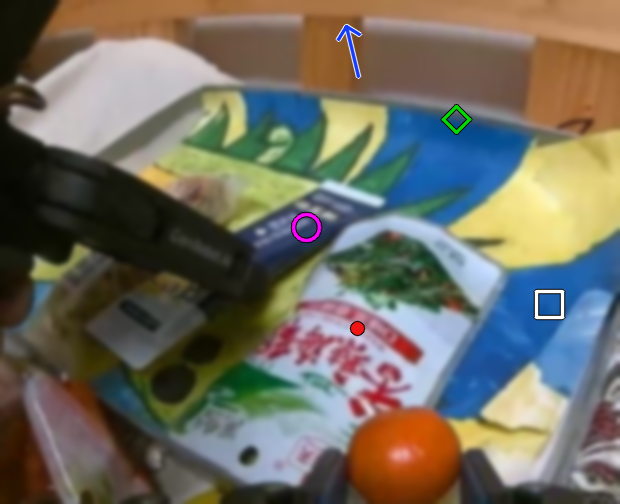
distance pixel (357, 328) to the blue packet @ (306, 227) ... 88 mm
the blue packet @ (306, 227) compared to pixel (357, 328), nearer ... pixel (357, 328)
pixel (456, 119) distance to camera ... 334 mm
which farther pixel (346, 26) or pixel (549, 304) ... pixel (346, 26)
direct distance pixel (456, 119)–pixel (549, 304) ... 145 mm
